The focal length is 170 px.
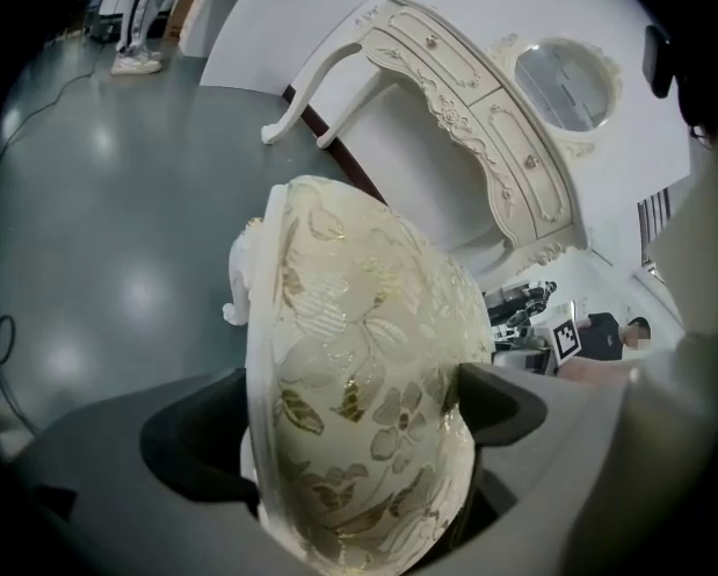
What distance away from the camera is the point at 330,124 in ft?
2.594

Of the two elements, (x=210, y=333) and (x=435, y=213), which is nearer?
(x=210, y=333)

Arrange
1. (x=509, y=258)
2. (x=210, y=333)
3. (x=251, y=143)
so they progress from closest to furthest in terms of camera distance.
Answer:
(x=210, y=333), (x=509, y=258), (x=251, y=143)

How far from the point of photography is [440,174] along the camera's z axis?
719 mm

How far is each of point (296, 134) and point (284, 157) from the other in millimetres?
273

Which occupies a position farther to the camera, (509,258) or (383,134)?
(383,134)

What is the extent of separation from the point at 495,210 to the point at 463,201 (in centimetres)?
45.1

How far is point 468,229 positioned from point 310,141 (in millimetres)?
986

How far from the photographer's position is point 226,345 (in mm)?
307

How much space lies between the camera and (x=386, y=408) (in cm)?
8.2

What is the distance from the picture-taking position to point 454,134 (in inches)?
13.06

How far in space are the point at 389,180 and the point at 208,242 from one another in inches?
34.20

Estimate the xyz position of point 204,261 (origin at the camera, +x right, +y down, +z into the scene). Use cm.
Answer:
(-37.2, -6.3, 34.0)

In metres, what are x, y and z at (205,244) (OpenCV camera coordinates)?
(-0.391, -0.111, 0.356)

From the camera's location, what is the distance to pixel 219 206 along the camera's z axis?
1.343ft

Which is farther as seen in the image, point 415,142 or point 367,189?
point 367,189

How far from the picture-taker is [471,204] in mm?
719

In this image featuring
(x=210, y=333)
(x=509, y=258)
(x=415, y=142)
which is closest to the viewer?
(x=210, y=333)

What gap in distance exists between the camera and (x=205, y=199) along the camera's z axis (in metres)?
0.381

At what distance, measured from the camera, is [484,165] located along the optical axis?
13.15 inches

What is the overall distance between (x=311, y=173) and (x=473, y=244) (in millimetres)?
849

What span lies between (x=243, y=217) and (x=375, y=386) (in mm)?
579

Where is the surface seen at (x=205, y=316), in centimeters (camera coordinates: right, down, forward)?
(-32.3, 6.1, 29.8)
